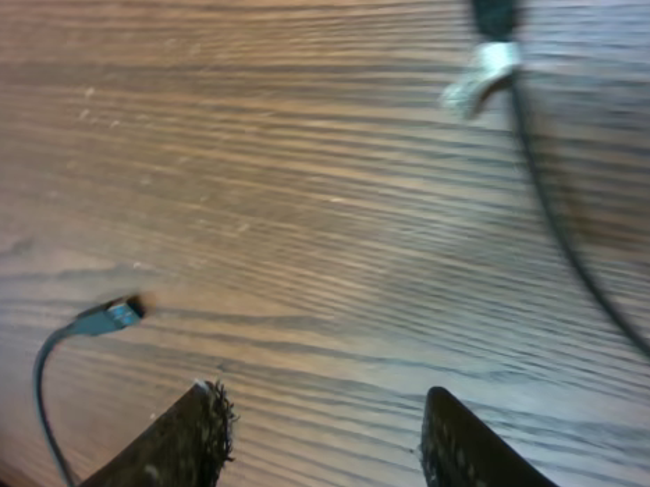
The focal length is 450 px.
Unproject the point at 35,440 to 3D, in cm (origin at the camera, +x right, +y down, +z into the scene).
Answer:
(-19.4, 13.2, 30.3)

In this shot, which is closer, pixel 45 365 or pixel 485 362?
pixel 485 362

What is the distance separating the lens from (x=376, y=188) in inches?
5.94

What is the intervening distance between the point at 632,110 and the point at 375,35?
0.246 ft

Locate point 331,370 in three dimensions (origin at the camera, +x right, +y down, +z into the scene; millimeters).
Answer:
(3, 50, 176)

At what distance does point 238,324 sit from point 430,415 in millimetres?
120

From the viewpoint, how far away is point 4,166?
247 mm

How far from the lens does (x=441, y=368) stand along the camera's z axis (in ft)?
0.507

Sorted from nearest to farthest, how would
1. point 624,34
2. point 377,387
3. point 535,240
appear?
point 624,34 < point 535,240 < point 377,387

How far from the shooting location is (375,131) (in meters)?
0.147

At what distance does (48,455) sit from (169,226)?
21.3cm

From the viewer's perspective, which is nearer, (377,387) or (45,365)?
(377,387)

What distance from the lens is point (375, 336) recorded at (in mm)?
164

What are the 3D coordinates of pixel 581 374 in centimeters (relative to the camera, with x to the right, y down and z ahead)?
(7.7, 4.0, 13.4)

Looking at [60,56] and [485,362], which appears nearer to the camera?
[485,362]

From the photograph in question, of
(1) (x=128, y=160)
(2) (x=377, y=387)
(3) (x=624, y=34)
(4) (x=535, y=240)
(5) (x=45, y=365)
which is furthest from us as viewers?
(5) (x=45, y=365)

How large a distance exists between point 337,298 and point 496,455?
0.347 ft

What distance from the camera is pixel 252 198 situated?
0.574 feet

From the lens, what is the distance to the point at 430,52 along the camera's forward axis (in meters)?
0.133

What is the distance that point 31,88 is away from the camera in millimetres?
221

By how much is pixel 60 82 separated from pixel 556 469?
25.7 centimetres

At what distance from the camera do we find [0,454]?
0.332 m

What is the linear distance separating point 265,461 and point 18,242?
0.185m
